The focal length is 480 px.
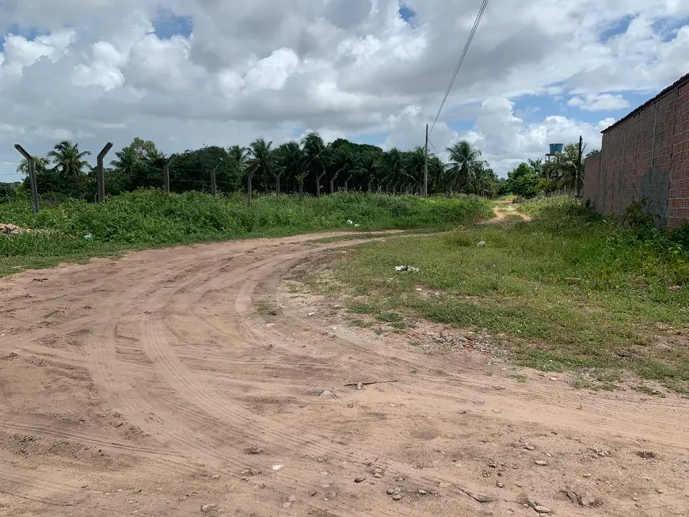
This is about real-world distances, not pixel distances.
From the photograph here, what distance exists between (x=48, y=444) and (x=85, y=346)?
6.58ft

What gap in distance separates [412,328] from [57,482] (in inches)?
147

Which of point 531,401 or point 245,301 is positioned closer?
point 531,401

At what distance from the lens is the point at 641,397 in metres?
3.80

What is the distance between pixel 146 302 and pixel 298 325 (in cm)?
245

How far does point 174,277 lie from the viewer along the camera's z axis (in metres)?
8.62

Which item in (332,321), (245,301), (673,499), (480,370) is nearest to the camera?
(673,499)

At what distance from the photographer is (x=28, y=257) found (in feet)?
31.9

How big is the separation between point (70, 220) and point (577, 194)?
30.1 m

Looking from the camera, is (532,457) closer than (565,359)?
Yes

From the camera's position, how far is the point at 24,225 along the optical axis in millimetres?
12633

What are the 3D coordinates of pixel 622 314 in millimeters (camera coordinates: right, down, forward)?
(3422, 691, 5934)

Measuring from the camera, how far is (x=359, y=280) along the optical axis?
8000 mm

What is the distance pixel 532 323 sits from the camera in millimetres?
5527

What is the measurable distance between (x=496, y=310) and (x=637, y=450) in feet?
9.96

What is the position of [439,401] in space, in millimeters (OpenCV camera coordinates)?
(738, 1112, 3766)

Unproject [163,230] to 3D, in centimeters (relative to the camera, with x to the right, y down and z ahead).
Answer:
(-500, -77, 1333)

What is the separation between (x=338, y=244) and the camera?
1451 cm

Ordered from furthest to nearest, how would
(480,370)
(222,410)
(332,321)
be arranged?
1. (332,321)
2. (480,370)
3. (222,410)

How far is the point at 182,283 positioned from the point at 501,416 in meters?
6.12

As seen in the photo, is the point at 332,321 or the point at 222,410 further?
the point at 332,321

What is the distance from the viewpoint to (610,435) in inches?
126

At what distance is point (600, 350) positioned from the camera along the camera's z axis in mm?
4746
